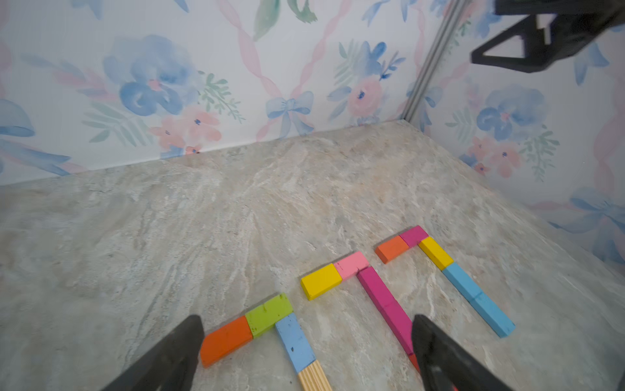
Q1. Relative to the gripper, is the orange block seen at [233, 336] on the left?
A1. Yes.

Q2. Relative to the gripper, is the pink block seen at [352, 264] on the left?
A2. No.

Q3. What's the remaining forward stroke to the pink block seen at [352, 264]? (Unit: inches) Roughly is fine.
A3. Approx. 9 inches.

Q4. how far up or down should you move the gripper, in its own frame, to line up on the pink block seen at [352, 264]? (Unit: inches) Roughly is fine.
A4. Down 7 inches.

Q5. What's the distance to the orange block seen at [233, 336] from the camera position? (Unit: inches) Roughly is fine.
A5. Approx. 11 inches.

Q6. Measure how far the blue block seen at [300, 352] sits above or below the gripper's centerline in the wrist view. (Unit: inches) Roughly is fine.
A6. Down 8 inches.

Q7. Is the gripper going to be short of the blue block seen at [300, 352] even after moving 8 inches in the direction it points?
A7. No.

